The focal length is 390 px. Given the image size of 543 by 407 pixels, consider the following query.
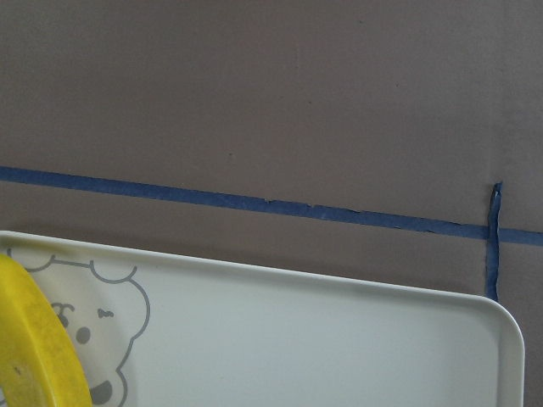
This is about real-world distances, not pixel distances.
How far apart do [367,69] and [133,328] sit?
0.821 feet

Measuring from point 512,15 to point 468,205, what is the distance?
0.162 meters

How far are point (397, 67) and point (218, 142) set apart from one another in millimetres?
148

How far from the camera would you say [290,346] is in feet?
0.869

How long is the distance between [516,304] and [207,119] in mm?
258

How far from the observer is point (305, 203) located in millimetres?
282

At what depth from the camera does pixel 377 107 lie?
29.6 cm

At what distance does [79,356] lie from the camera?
0.256 m

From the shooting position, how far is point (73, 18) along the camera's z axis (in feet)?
0.960

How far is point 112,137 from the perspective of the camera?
28.1 cm

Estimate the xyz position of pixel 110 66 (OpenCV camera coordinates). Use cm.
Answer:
(-11.8, -10.2, 28.9)

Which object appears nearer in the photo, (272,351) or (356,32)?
(272,351)

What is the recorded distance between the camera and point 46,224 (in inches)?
10.58

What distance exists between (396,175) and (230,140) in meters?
0.124

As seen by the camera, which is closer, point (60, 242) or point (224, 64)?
point (60, 242)

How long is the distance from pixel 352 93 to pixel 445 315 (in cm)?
17.3

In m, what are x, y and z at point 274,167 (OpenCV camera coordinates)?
(0.002, -0.028, 0.285)

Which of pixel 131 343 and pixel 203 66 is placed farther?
pixel 203 66

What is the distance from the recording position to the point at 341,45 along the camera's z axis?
0.991ft

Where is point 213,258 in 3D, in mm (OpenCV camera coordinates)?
(-40, 36, 272)

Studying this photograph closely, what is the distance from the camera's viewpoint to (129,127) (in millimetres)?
283
